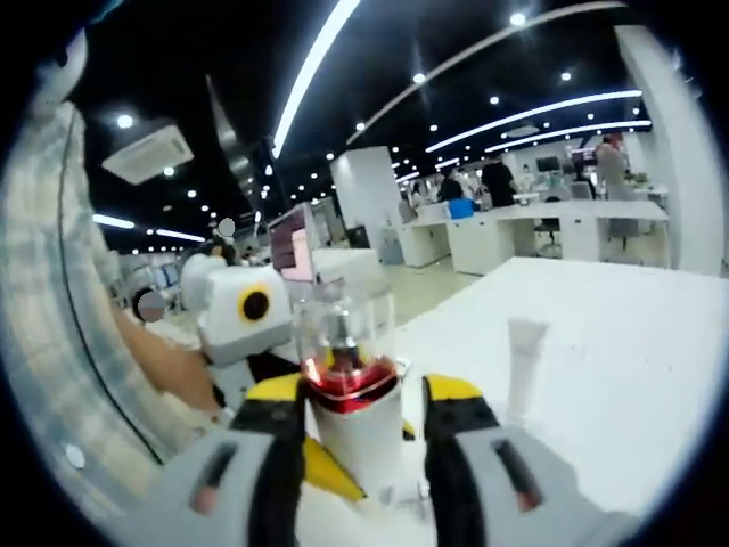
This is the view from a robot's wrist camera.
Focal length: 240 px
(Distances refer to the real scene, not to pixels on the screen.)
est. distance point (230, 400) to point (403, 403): 14 inches.
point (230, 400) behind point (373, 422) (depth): 1 inch.
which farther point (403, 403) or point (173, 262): Point (173, 262).
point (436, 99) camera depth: 120 inches.
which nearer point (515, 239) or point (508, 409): Point (508, 409).
